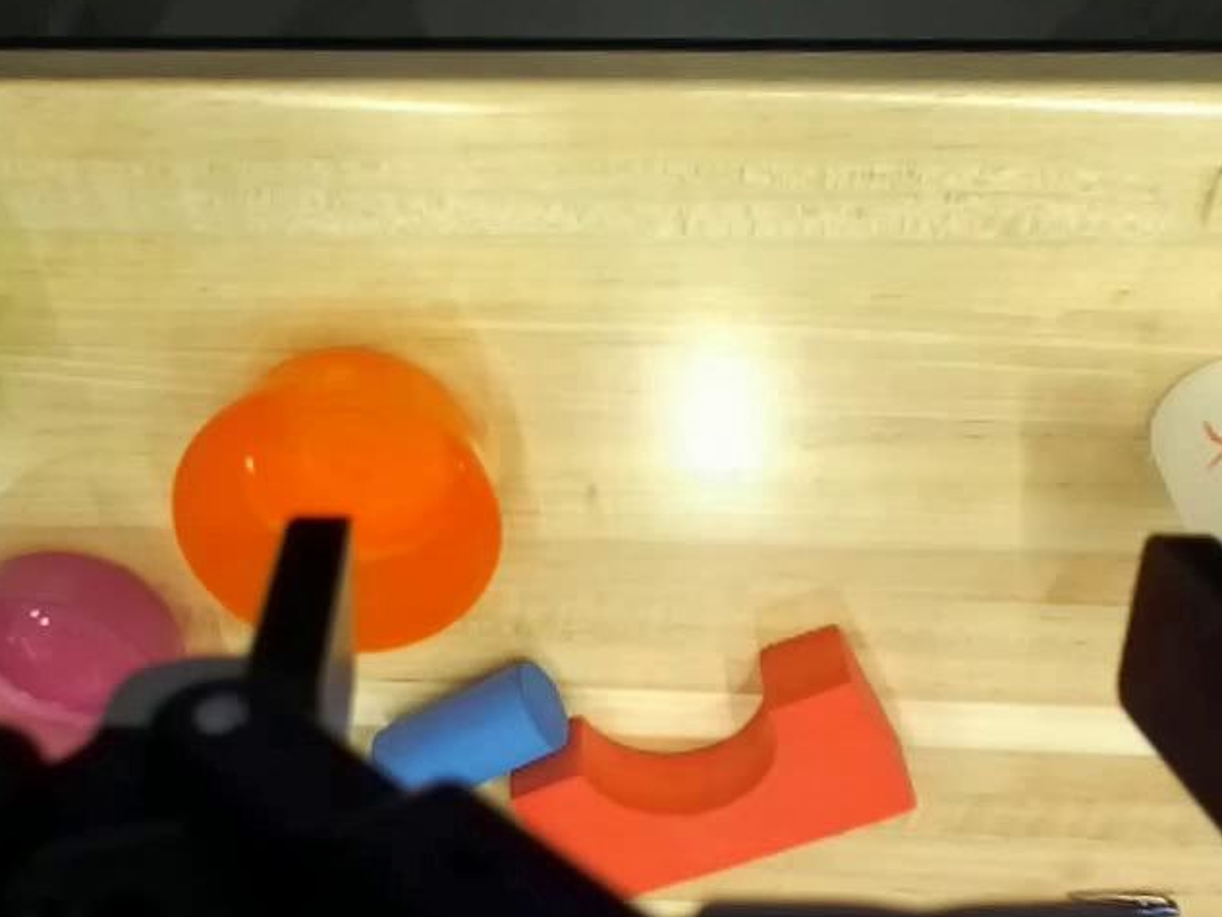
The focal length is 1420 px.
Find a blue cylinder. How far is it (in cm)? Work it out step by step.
Position in the image: (462, 742)
Edges: (451, 694), (489, 779)
Span in the image = √((489 - 451)² + (779 - 694)²) = 93 px
True span ≈ 3.7 cm
Distance = focal length × true span / span in the image = 1420 × 3.7 / 93 = 56.5 cm
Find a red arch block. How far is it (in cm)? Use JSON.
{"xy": [651, 819], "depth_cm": 58.2}
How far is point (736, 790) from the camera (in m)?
0.58
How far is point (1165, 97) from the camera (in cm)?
45.5
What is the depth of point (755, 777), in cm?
57.2
